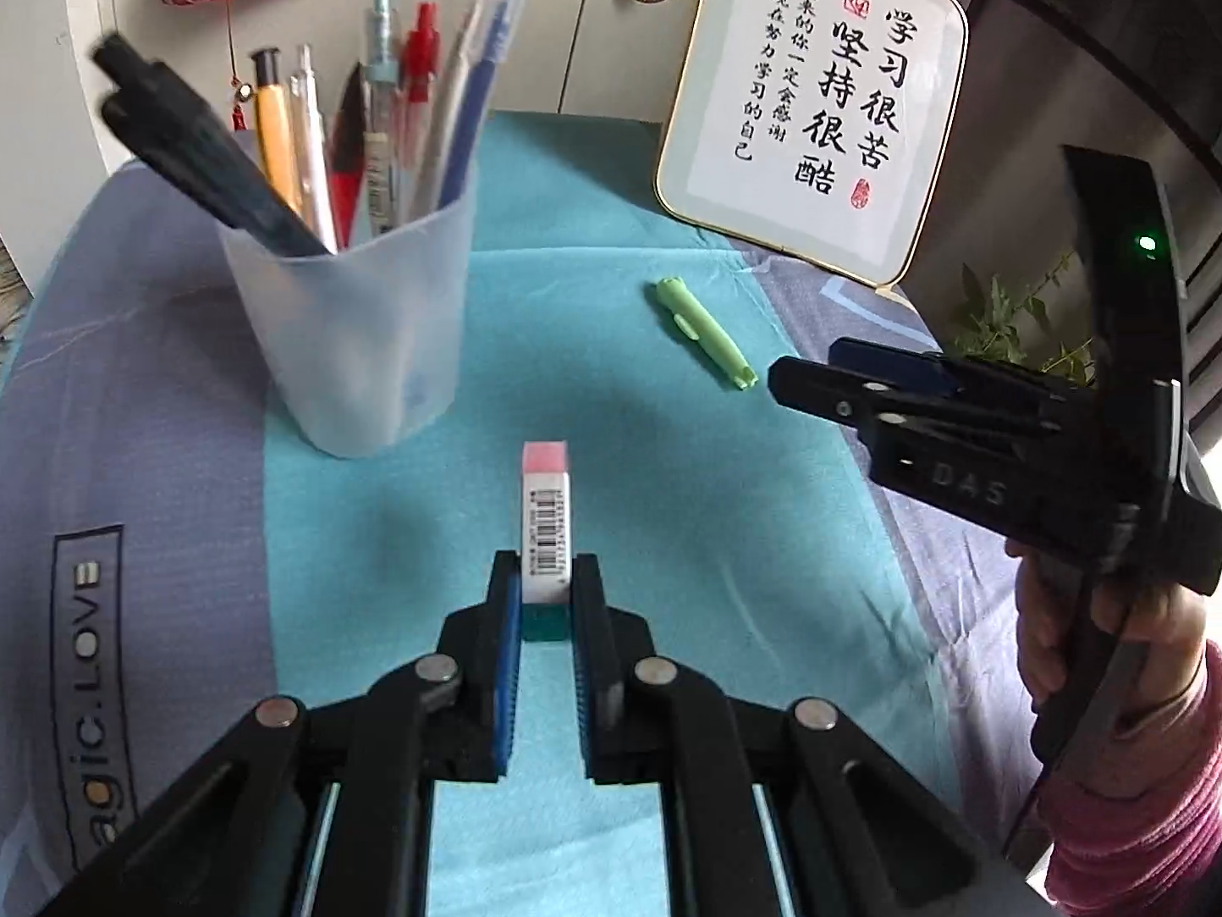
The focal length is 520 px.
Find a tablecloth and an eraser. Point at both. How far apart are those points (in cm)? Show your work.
Tablecloth: pixel (634, 428), depth ≈ 20.7 cm
Eraser: pixel (547, 522), depth ≈ 11.9 cm
Offset across the image ≈ 4.1 cm
Depth offset = 20.7 - 11.9 = 8.8 cm
Distance = √(offset across the image² + depth offset²) = √(4.1² + 8.8²) = 9.7 cm
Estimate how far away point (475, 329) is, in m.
0.22
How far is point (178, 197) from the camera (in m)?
0.24
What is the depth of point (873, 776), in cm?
5.2
